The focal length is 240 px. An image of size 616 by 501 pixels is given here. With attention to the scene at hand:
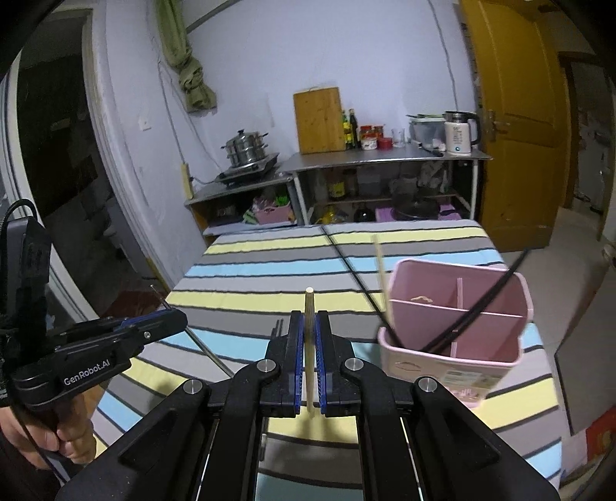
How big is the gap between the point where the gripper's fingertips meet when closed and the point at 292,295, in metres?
0.308

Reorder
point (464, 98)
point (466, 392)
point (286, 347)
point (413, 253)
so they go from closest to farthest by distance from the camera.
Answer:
point (286, 347) < point (466, 392) < point (413, 253) < point (464, 98)

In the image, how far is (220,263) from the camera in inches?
22.99

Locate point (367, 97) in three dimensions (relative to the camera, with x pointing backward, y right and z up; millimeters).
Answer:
(-1229, 395, 1031)

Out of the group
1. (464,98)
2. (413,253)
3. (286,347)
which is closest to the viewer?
(286,347)

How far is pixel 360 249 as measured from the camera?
505 mm

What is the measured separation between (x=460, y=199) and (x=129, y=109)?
204.8cm

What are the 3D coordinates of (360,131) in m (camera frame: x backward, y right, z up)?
(-1.342, 0.348, 0.813)

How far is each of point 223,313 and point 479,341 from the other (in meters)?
0.419

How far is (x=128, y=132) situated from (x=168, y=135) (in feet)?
1.002

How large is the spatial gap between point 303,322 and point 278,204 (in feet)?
4.148

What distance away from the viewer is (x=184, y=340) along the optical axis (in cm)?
38.7

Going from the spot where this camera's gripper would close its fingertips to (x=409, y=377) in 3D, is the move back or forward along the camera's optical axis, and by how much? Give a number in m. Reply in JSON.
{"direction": "forward", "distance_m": 0.078}

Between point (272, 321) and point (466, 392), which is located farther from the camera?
point (272, 321)

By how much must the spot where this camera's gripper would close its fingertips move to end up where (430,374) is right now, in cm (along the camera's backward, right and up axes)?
(-5.7, 11.8, -7.5)

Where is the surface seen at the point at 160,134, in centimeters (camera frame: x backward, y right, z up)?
(-108.6, -88.2, 74.7)

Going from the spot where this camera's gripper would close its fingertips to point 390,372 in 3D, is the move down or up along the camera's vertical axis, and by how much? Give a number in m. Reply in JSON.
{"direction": "down", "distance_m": 0.083}

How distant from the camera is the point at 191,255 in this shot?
146.4cm

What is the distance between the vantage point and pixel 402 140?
1273mm

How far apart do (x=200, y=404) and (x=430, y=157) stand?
126.1 cm

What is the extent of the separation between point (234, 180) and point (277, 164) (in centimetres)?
33.6

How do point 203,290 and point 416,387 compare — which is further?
point 203,290

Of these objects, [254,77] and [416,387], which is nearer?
[416,387]

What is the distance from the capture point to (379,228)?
562mm

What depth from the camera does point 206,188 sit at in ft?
4.701

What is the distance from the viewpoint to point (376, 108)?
126.3 cm

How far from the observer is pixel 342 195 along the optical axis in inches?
60.16
